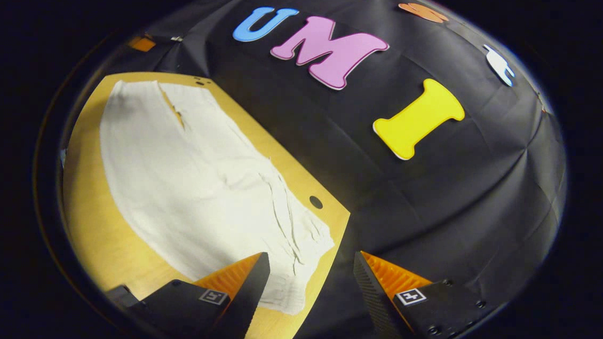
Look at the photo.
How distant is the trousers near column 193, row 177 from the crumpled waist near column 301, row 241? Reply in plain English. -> The actual distance between the crumpled waist near column 301, row 241 and the trousers near column 193, row 177 is close to 0.26 m.
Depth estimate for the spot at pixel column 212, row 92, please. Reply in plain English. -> Along the camera's viewing axis, the spot at pixel column 212, row 92 is 0.64 m out.
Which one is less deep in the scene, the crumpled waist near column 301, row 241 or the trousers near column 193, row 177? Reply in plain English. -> Between the trousers near column 193, row 177 and the crumpled waist near column 301, row 241, the nearer to the camera turns out to be the trousers.
